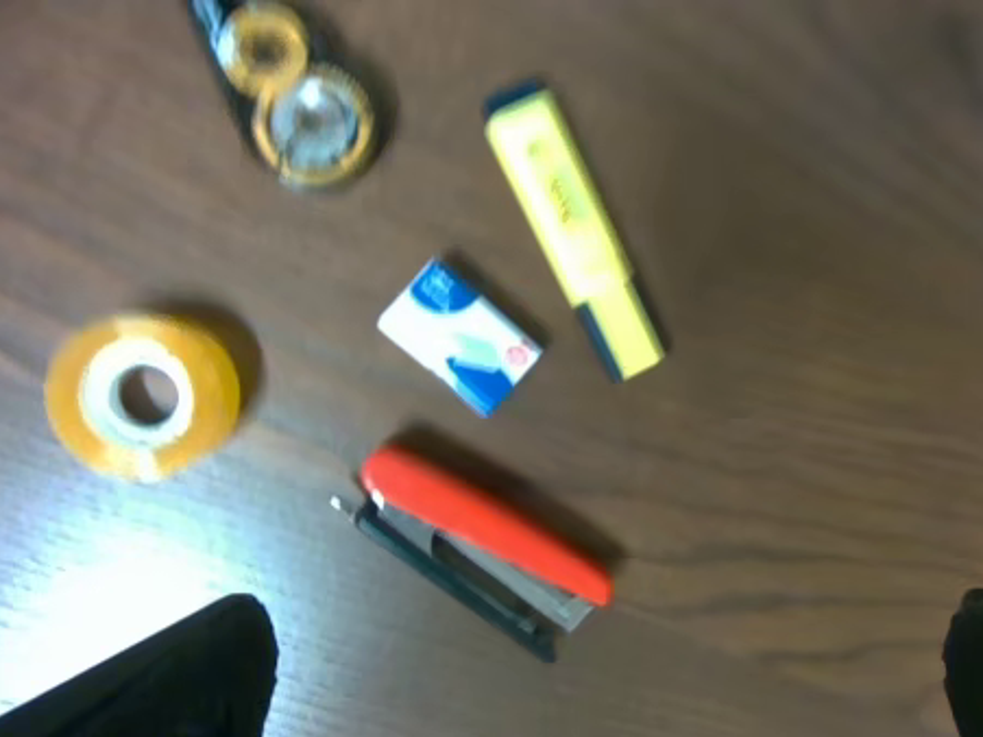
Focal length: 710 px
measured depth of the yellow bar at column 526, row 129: 0.256 m
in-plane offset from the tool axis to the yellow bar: Left by 0.028 m, up by 0.050 m
